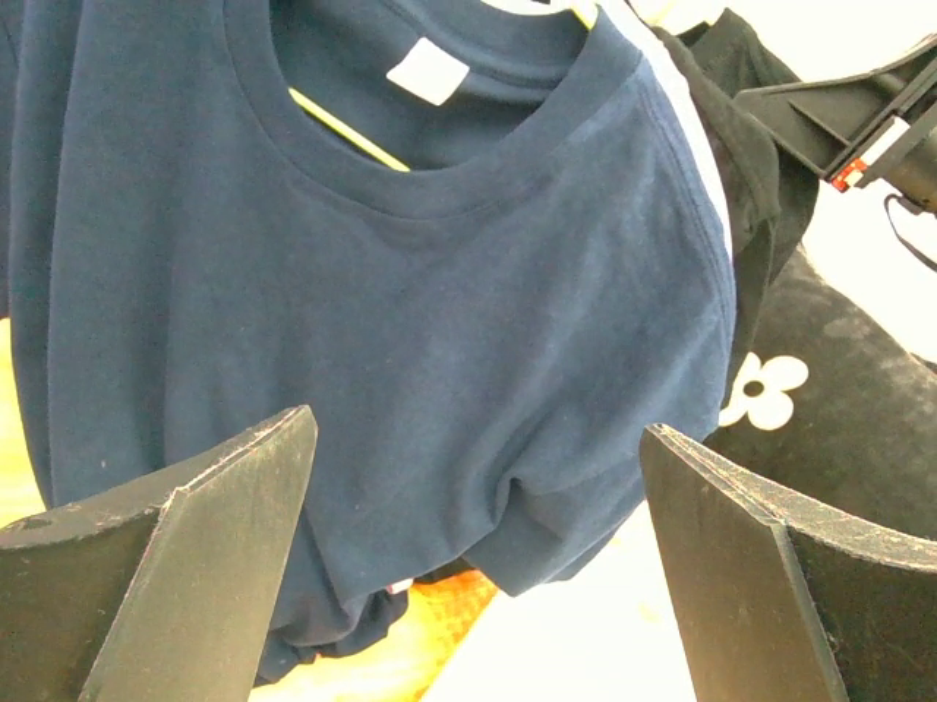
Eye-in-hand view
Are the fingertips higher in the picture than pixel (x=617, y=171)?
no

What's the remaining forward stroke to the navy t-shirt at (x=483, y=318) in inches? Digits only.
4

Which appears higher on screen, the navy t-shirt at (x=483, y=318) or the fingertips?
the navy t-shirt at (x=483, y=318)

